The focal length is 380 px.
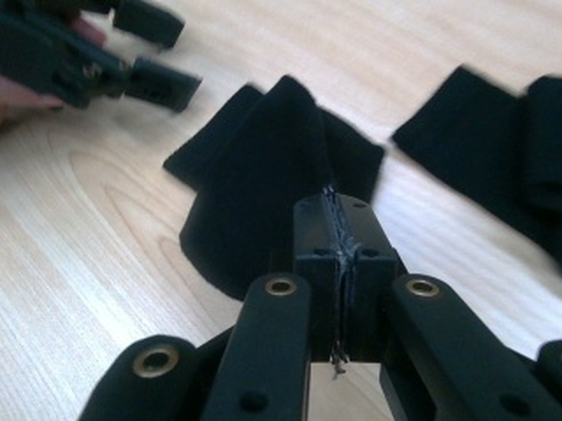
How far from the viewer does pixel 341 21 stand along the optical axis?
271mm

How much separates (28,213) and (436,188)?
9.02 inches

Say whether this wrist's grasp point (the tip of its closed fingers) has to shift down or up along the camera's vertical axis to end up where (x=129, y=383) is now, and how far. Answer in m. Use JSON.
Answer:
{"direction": "down", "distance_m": 0.018}

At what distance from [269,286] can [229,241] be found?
12.0 cm

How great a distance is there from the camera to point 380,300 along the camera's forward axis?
0.08 meters

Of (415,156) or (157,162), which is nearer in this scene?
(415,156)

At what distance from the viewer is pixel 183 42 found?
28.0 cm

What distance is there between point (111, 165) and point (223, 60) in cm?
10.5

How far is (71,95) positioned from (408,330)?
0.21m

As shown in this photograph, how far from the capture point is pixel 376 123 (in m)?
0.22

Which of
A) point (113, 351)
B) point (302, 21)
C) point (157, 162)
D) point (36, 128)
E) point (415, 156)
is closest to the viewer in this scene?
point (113, 351)

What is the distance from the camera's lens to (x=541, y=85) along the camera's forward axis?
215 mm

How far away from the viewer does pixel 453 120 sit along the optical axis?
218mm

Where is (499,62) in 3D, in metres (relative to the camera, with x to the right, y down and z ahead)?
(0.139, -0.094, 0.237)

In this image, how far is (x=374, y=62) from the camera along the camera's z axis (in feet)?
0.82

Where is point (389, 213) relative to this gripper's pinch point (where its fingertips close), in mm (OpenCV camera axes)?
(44, -5, 84)

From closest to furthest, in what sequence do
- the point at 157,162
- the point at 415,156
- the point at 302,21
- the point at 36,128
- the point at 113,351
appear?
the point at 113,351
the point at 415,156
the point at 157,162
the point at 36,128
the point at 302,21

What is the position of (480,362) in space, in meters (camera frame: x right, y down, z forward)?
(0.029, 0.022, 0.054)

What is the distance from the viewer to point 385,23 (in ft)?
0.87

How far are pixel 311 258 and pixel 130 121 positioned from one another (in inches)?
8.29

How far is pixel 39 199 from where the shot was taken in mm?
227

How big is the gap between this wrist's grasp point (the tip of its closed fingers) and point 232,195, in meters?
0.10

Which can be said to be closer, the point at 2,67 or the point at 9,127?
the point at 2,67

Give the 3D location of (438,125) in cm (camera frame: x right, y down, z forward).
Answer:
(9.1, -4.9, 21.8)

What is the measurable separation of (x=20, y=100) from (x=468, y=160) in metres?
0.25

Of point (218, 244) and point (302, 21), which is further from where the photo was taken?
point (302, 21)

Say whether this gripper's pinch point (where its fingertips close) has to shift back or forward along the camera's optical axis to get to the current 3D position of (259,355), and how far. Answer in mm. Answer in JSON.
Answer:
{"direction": "back", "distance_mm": 56}
